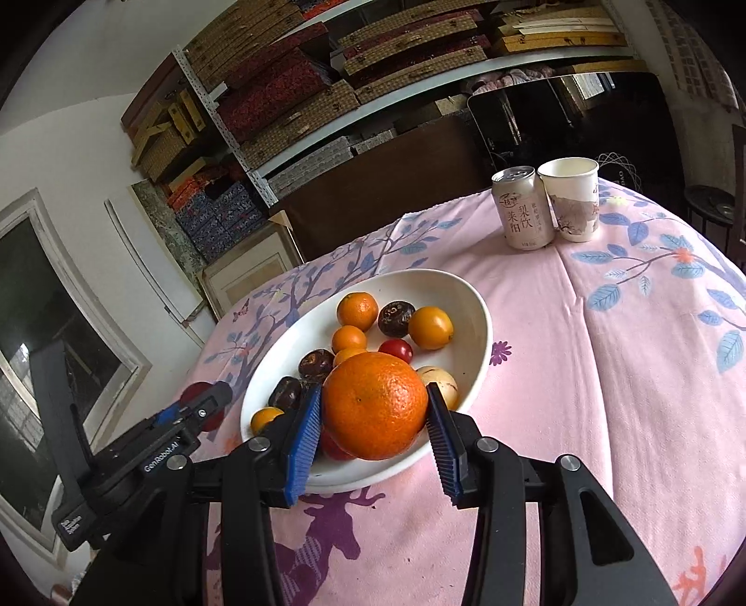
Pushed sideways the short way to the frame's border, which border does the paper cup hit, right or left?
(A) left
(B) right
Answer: B
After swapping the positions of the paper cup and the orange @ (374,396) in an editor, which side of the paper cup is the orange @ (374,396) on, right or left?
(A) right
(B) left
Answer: A
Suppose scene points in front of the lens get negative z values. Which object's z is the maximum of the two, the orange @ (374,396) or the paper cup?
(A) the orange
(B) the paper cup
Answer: A
